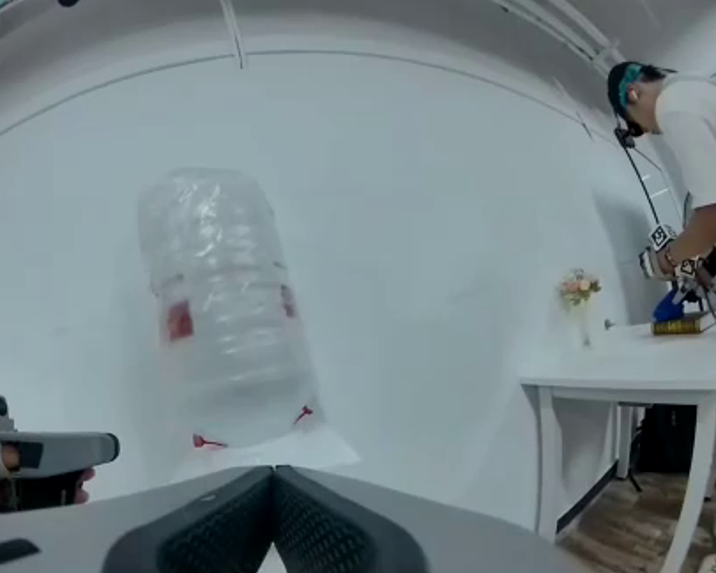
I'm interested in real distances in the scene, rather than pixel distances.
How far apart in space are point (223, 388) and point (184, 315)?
128 mm

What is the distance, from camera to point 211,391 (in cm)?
33.1

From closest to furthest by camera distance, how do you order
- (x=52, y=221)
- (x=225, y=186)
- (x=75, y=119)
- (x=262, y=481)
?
(x=262, y=481)
(x=225, y=186)
(x=52, y=221)
(x=75, y=119)

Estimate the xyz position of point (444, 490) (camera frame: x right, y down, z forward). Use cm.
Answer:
(29.1, 57.3, 66.2)

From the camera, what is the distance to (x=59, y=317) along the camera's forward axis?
0.41 meters

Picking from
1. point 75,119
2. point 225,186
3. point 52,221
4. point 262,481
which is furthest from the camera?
point 75,119

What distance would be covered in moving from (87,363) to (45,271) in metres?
0.32

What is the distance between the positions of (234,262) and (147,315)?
14.19 inches

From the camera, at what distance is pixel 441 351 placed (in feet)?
2.51

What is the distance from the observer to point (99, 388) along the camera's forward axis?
0.41m

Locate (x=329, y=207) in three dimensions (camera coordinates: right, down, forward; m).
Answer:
(-0.074, -0.225, 0.766)

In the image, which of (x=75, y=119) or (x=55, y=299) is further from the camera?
(x=75, y=119)

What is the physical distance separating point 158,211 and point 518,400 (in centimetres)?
111.8

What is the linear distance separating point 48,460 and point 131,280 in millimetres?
586

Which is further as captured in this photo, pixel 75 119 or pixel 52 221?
pixel 75 119

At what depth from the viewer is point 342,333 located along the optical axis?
26.49 inches

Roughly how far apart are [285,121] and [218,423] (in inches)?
35.61

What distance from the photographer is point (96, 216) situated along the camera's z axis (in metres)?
0.52

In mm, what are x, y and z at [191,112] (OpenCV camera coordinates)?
(-499, -611, 718)

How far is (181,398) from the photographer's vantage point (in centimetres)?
33.7

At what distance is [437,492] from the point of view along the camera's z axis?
0.65m

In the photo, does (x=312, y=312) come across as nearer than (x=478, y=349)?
Yes

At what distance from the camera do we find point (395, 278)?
0.77 metres
